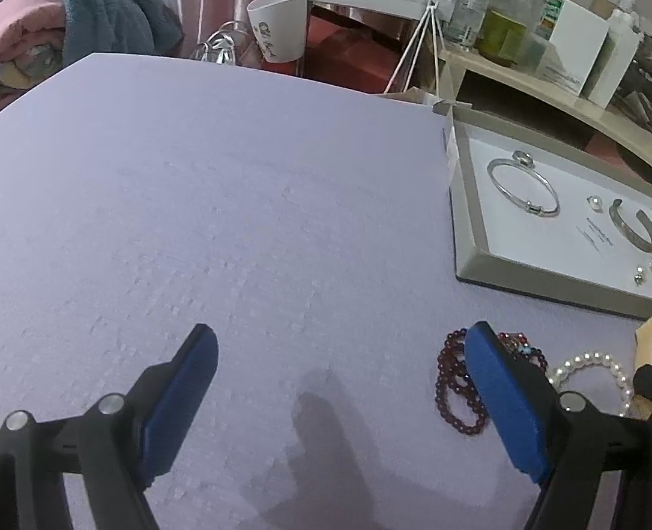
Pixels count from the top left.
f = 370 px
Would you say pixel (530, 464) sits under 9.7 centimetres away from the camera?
Yes

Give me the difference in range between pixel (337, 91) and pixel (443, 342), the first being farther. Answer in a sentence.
Seen from the camera, pixel (337, 91) lies further off than pixel (443, 342) by about 16.1 centimetres.

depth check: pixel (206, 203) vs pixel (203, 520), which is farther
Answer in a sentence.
Ranking pixel (206, 203) and pixel (203, 520) by depth, the farther comes out as pixel (206, 203).

